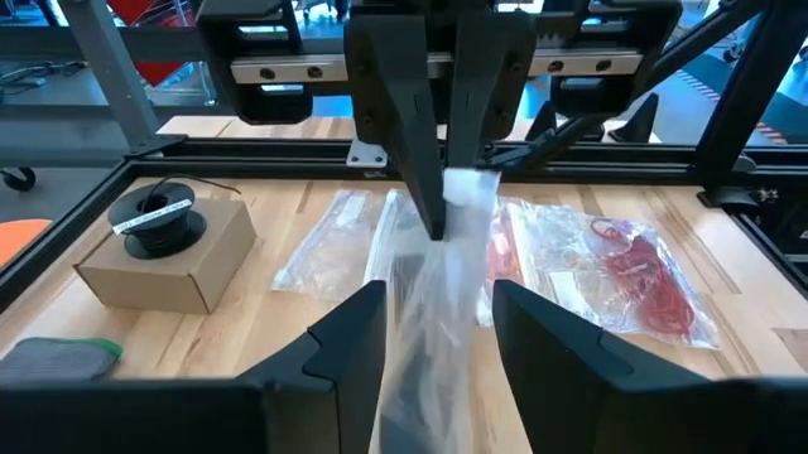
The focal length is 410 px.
How far left/right must the TCP travel to sit in line with the small cardboard box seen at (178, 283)?
200 mm left

Range to the small cardboard box?
About 337 mm

